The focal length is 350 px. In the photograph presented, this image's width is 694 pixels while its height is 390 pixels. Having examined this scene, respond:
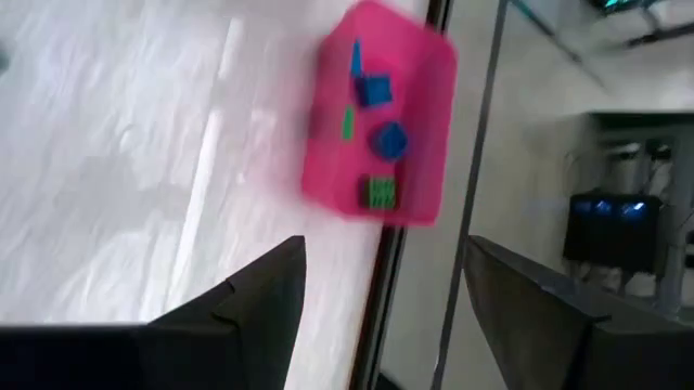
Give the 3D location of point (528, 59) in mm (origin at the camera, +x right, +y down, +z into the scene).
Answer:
(1082, -796, 2051)

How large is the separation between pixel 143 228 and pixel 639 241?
103.04 inches

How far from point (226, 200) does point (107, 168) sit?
8.7 cm

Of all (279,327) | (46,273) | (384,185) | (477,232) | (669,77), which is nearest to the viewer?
(279,327)

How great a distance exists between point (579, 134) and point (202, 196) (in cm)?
281.7

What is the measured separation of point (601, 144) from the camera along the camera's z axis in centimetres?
263.0

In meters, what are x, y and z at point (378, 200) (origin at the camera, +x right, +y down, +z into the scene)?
(0.036, 0.006, 0.362)

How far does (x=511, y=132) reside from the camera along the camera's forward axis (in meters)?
1.976

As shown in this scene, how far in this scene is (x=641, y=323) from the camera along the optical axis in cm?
5.6

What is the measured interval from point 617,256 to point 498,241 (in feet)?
2.739

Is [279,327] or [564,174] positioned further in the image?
[564,174]

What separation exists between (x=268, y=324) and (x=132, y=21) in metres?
0.272

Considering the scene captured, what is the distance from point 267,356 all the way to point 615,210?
272.5 centimetres

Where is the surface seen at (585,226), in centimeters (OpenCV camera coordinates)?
(158.2, 21.1, 229.6)

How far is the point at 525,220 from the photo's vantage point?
6.866ft

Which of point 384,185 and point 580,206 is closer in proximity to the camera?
point 384,185

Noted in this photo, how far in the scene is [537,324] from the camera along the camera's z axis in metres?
0.070

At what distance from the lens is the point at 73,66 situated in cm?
23.4

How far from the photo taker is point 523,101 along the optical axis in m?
2.033

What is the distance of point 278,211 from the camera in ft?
1.058

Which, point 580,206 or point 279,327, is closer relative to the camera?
point 279,327

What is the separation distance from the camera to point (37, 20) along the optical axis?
0.223m

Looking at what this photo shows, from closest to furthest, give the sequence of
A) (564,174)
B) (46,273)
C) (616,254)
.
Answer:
1. (46,273)
2. (616,254)
3. (564,174)
